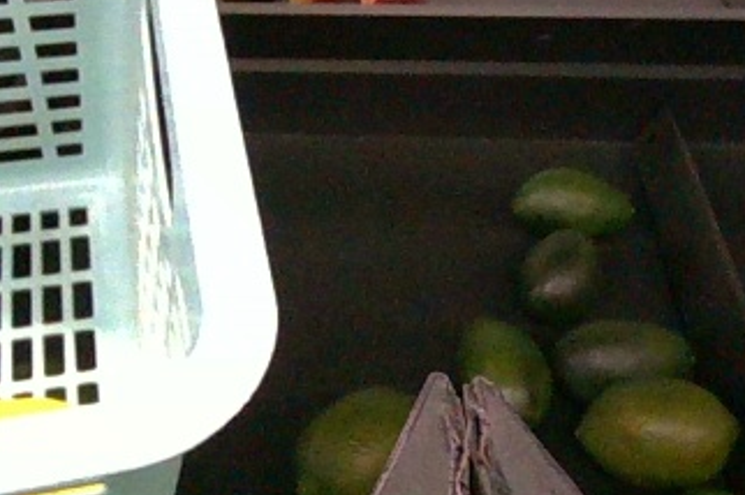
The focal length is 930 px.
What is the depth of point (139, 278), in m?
0.387
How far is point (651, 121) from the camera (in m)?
0.854
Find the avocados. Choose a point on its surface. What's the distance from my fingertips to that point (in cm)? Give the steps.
Where the fingertips would meet: pixel (455, 409), depth: about 10.0 cm
Avocados: pixel (653, 431), depth: about 53.0 cm
Forward = object depth - fingertip depth = 53.0 - 10.0 = 43.0 cm
Right of the fingertips: about 14.8 cm
Down from the fingertips: about 10.9 cm
Total distance = sqrt(forward^2 + right^2 + down^2) = sqrt(43.0^2 + 14.8^2 + 10.9^2) = 46.8 cm
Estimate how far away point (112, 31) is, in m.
0.414
